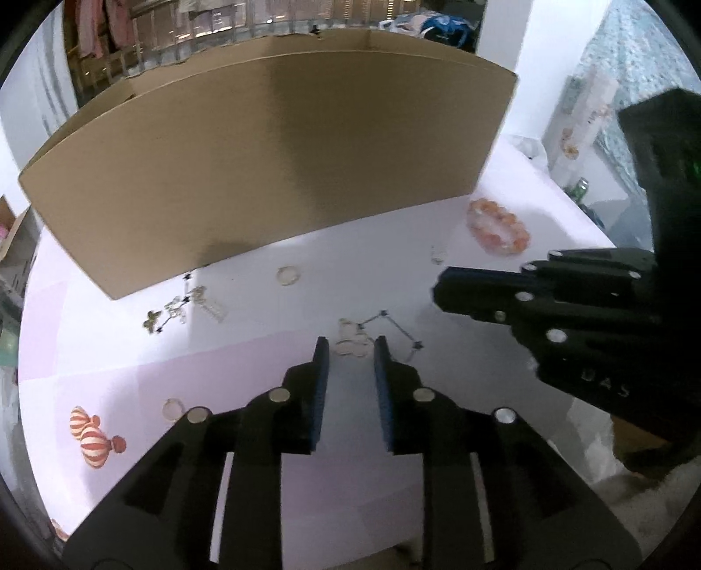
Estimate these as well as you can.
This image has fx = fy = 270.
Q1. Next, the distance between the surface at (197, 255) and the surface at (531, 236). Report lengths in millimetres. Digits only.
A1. 242

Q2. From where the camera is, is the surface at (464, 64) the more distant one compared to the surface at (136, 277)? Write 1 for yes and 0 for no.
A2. 0

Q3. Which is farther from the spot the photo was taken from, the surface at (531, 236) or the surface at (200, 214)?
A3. surface at (531, 236)

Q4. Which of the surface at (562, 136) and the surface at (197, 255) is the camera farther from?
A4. surface at (562, 136)

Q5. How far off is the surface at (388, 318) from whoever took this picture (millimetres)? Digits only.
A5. 138

